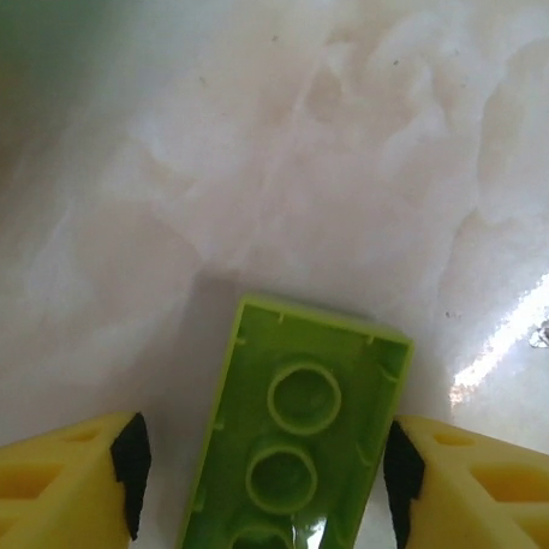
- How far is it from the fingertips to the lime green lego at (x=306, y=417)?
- 0.011 meters.
